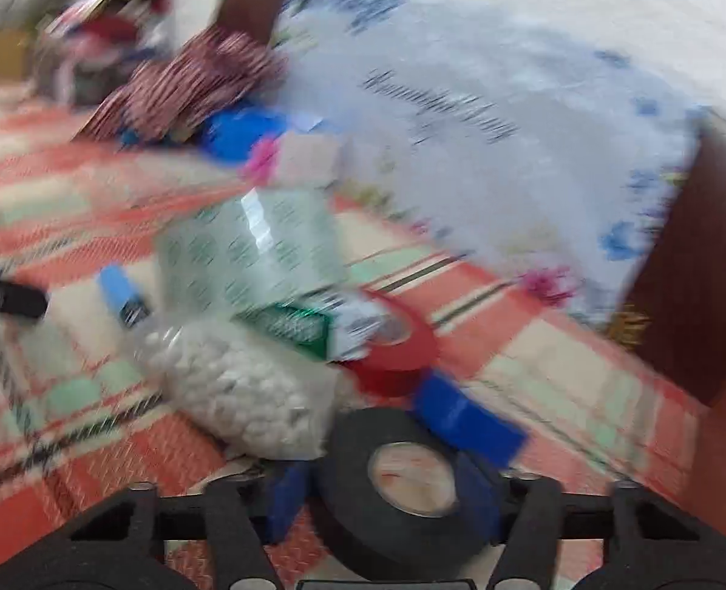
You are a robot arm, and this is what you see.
Range to the flat black tape roll @ (x=399, y=501)?
a. 686 mm b. 318 mm c. 147 mm d. 1482 mm
c
Which one's nearer, the spot at (x=505, y=304) or the spot at (x=225, y=530)?
a. the spot at (x=225, y=530) b. the spot at (x=505, y=304)
a
In terms of distance to the camera, which is greater: the spot at (x=587, y=434) or the spot at (x=40, y=441)?
a. the spot at (x=587, y=434) b. the spot at (x=40, y=441)
a
Which one is less deep in the scene, the spot at (x=425, y=47) or the spot at (x=75, y=126)?
a. the spot at (x=425, y=47) b. the spot at (x=75, y=126)
a
Give me the range from the camera to the spot at (x=660, y=445).
a. 139 mm b. 416 mm c. 81 mm d. 241 mm
d
Work out how far the spot at (x=75, y=126) is from the flat black tape roll @ (x=399, y=501).
a. 593 mm b. 331 mm c. 185 mm d. 1064 mm
a
